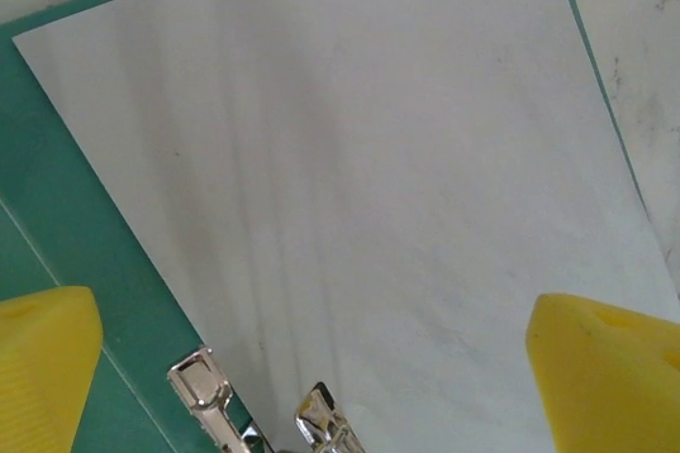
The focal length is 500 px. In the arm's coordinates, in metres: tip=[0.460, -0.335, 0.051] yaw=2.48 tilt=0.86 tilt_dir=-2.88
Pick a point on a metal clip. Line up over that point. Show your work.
Metal clip: at (198, 378)
Spot straight below the gripper: (240, 296)
Error right in the picture ≈ -0.015 m
Error up in the picture ≈ -0.014 m
Picture right, in the arm's axes = (cos(yaw), sin(yaw)) = (cos(2.48), sin(2.48)) = (-0.789, 0.614)
Picture up, in the arm's axes = (-sin(yaw), cos(yaw)) = (-0.614, -0.789)
Move = error right · picture right + error up · picture up = -0.015 · (-0.789, 0.614) + (-0.014) · (-0.614, -0.789) = (0.020, 0.002) m
New position = tip + move = (0.460, -0.335) + (0.020, 0.002) = (0.480, -0.333) m
Length of the move = √(0.020² + 0.002²) = 0.02010 m
Lined up to begin with (within 0.02 m)? 0.02010 ≥ 0.02, so no
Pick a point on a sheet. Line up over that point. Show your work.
Sheet: at (343, 127)
Spot straight below the gripper: (240, 296)
Error right in the picture ≈ 0.031 m
Error up in the picture ≈ 0.045 m
Picture right, in the arm's axes = (cos(yaw), sin(yaw)) = (cos(2.48), sin(2.48)) = (-0.789, 0.614)
Picture up, in the arm's axes = (-sin(yaw), cos(yaw)) = (-0.614, -0.789)
Move = error right · picture right + error up · picture up = 0.031 · (-0.789, 0.614) + 0.045 · (-0.614, -0.789) = (-0.052, -0.016) m
New position = tip + move = (0.460, -0.335) + (-0.052, -0.016) = (0.408, -0.351) m
Length of the move = √((-0.052)² + (-0.016)²) = 0.054 m
Lined up to begin with (within 0.02 m)? 0.054 ≥ 0.02, so no
